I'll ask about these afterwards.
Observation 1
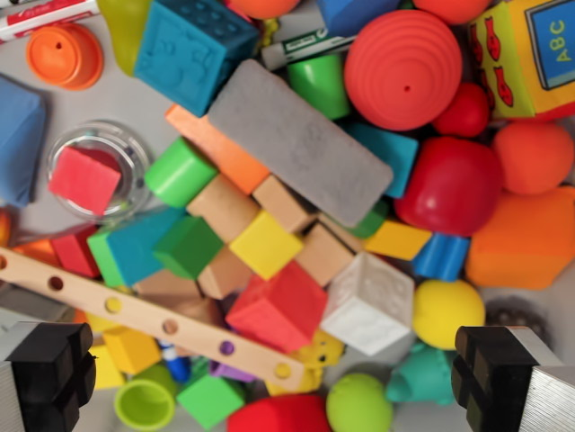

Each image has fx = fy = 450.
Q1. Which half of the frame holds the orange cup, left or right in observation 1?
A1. Left

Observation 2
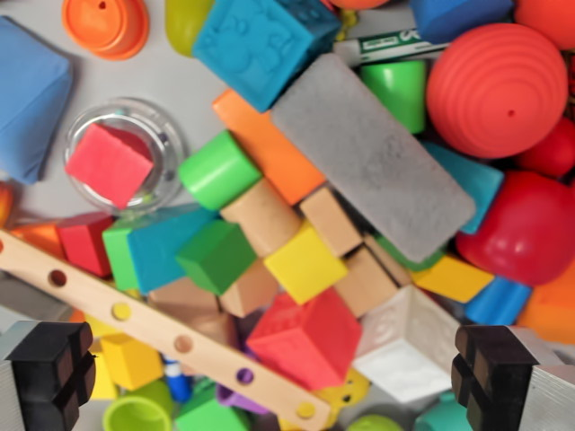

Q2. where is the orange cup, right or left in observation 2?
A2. Left

